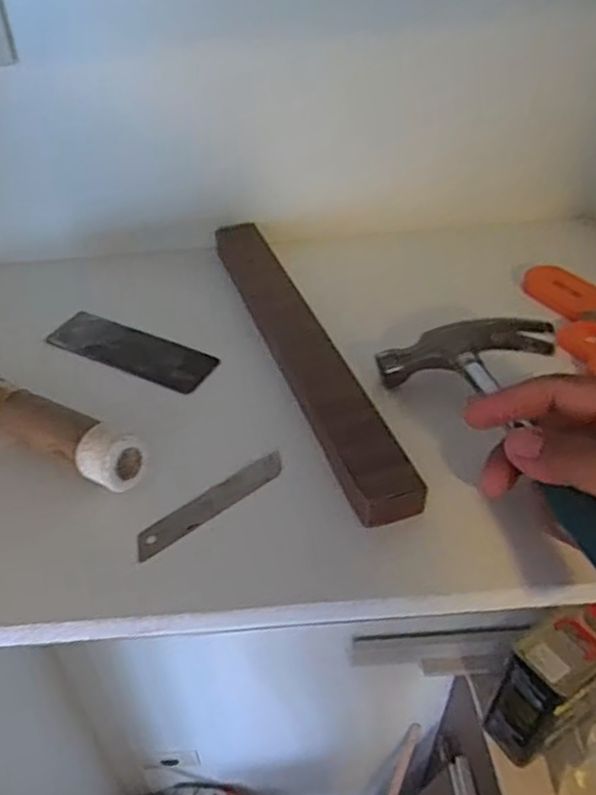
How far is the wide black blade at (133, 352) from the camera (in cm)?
48.6
